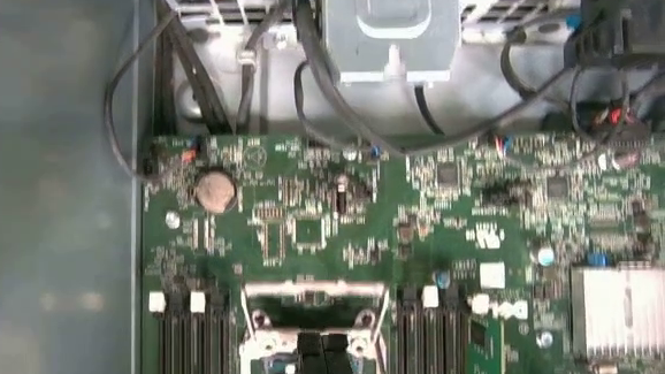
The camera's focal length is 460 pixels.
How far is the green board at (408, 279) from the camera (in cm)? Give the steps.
Physical size ≈ 22.4 cm
Endpoints: (143, 279), (568, 279)
Apparent size = 568 − 143 = 425 px
Distance = focal length × physical size ÷ apparent size = 460 × 22.4 ÷ 425 = 24.2 cm
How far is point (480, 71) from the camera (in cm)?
25.7
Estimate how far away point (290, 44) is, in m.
0.258
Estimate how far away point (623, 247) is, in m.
0.237
